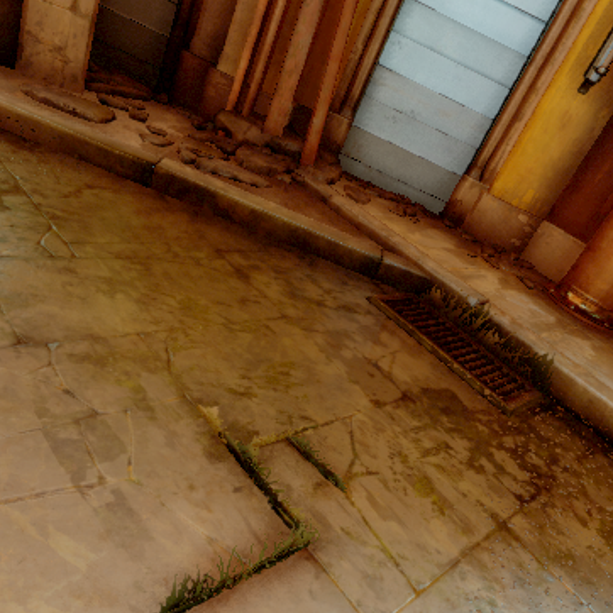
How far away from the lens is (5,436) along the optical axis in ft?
5.01

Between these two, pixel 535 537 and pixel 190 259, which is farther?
pixel 190 259

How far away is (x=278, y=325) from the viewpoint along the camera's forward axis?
8.76 ft

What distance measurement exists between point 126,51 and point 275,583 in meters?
5.16

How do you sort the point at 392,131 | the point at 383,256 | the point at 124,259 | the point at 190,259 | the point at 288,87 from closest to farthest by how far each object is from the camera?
1. the point at 124,259
2. the point at 190,259
3. the point at 383,256
4. the point at 288,87
5. the point at 392,131

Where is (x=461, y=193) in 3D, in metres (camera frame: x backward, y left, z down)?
(-5.22, -1.48, -1.06)

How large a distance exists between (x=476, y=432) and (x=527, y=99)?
3544 millimetres

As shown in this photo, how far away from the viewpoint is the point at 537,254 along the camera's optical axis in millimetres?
5127

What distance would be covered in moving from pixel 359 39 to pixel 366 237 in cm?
194

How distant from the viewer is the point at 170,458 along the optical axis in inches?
66.3

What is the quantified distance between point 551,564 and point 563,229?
378 centimetres

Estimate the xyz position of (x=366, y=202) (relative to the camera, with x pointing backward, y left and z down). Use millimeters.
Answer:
(-4641, -514, -865)

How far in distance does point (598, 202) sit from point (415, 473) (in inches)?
149

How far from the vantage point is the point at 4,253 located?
90.3 inches

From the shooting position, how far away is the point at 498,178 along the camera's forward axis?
506 centimetres

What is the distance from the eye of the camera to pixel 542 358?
10.5 feet

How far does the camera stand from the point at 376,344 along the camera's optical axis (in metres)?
2.92

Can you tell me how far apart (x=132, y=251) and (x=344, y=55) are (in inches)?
119

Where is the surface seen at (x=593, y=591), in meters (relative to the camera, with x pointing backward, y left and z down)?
(-1.90, -1.06, 1.05)

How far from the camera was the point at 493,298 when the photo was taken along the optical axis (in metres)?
3.83

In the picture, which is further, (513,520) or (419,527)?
(513,520)

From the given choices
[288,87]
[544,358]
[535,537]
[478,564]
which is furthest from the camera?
[288,87]

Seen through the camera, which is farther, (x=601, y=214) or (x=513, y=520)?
(x=601, y=214)
